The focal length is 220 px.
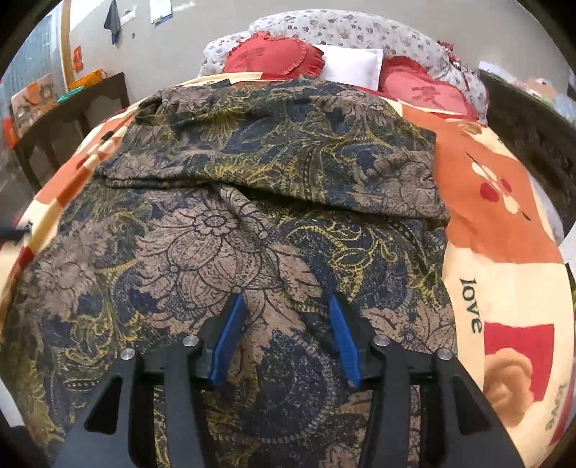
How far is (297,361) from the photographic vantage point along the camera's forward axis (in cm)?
9.8

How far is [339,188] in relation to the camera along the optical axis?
6.32 inches

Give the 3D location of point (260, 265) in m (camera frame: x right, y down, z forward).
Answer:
(-0.017, 0.015, 0.133)

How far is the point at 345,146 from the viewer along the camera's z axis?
182mm

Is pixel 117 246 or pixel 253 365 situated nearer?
pixel 253 365

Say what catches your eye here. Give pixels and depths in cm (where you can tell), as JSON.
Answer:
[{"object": "patterned cloth", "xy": [252, 202], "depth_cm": 16.2}, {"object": "bed", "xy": [504, 223]}]

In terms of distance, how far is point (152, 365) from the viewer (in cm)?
6.1

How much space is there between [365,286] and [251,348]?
7.4cm

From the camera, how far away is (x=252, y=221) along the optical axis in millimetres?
147

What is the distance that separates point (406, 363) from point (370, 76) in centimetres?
84.8

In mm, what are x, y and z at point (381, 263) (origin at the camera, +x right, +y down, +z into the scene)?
(60, 14, 133)

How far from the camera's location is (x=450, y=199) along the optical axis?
19.1 centimetres

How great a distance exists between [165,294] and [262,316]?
0.062 m

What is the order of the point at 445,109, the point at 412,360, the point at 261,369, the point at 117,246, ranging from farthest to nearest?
the point at 445,109, the point at 117,246, the point at 261,369, the point at 412,360

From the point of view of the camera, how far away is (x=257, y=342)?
0.344 ft

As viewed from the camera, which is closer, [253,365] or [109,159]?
[253,365]

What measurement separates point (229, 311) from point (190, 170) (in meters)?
0.143

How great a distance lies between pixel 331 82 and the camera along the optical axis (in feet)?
0.835
